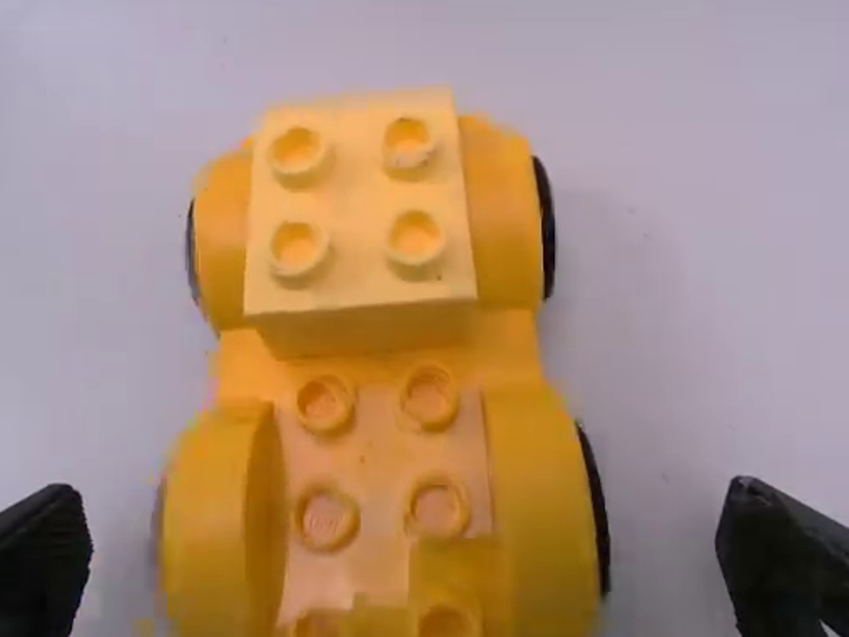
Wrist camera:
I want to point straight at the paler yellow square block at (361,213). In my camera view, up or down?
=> Up
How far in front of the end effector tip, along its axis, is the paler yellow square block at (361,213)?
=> 1.9cm
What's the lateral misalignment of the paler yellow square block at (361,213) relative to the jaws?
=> Left 0.6cm
